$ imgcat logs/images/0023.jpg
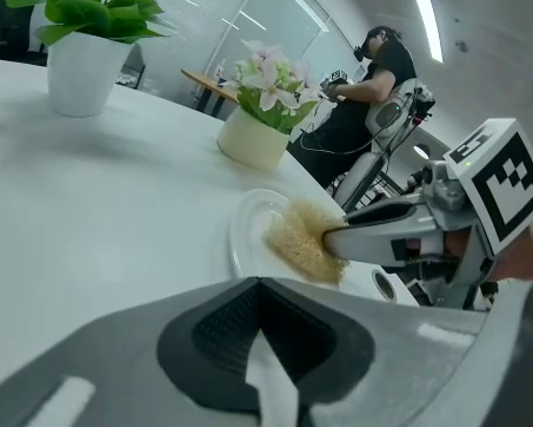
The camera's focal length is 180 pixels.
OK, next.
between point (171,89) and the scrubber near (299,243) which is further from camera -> point (171,89)
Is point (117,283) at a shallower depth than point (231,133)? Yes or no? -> yes
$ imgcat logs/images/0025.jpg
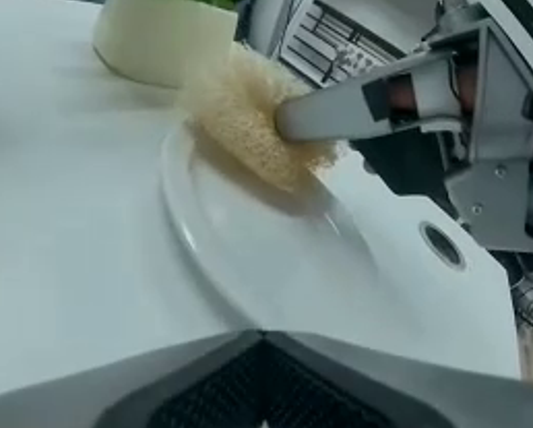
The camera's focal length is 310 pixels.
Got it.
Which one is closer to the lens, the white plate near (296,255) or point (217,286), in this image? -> point (217,286)
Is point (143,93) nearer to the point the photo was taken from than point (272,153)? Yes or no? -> no
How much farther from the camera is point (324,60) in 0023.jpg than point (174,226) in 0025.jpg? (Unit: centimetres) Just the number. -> 190.2
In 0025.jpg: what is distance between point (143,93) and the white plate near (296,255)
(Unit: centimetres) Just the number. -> 16.5
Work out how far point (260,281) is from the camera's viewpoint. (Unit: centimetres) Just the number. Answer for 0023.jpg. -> 10.6
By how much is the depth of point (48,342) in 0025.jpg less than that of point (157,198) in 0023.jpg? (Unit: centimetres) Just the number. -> 5.2
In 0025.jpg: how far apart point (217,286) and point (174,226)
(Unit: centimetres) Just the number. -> 3.8
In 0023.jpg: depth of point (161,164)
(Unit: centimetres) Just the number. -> 16.9
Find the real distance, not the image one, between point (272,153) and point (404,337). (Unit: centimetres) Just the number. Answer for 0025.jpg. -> 13.2
